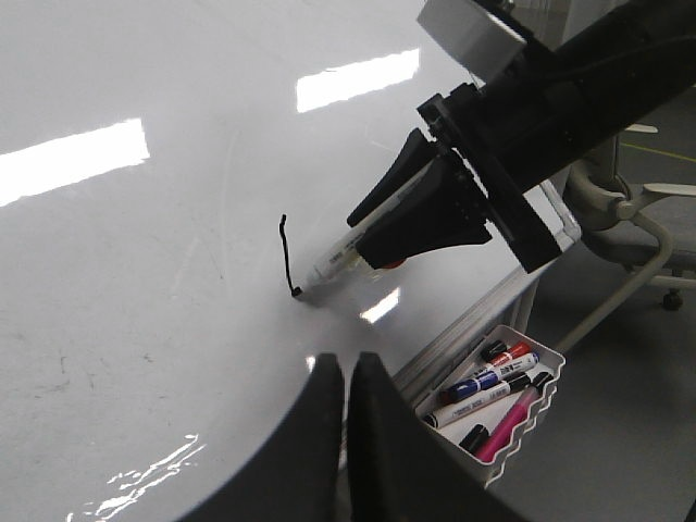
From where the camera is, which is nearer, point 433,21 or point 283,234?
point 433,21

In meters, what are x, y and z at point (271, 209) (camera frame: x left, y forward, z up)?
(0.048, 0.334, 0.019)

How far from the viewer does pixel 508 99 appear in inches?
10.79

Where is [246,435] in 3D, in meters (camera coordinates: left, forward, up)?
(0.051, 0.271, -0.099)

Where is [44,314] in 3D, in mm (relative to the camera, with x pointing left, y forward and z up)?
(134, 238, -33)

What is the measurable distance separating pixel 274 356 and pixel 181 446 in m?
0.07

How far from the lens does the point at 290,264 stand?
0.33m

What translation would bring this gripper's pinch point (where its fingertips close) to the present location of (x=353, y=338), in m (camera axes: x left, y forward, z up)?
(-0.004, 0.226, -0.030)

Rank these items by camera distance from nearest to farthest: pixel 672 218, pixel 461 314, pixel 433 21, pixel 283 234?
1. pixel 433 21
2. pixel 283 234
3. pixel 461 314
4. pixel 672 218

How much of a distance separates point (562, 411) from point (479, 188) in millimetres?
1482

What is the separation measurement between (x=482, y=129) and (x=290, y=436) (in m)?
0.23

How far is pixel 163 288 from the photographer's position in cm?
27.4

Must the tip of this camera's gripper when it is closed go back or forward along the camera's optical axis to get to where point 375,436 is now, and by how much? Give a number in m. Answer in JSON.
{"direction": "back", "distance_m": 0.037}

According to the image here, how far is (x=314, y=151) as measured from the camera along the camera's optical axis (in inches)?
14.82

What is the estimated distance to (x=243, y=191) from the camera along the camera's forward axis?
0.33 meters

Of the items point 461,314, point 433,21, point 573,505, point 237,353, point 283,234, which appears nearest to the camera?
point 433,21

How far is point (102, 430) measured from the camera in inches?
9.24

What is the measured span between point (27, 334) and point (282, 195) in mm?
161

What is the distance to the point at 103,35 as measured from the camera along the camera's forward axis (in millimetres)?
308

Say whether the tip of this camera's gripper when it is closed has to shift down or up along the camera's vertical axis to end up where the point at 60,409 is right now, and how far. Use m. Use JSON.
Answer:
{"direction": "down", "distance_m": 0.039}

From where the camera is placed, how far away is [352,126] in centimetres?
41.4

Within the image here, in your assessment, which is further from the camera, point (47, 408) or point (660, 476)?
point (660, 476)

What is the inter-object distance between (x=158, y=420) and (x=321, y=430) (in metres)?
0.20

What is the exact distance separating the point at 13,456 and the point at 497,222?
0.24 meters

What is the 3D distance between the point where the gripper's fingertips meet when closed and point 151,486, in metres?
0.17

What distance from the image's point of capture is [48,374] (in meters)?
0.23

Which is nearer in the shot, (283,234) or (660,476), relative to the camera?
(283,234)
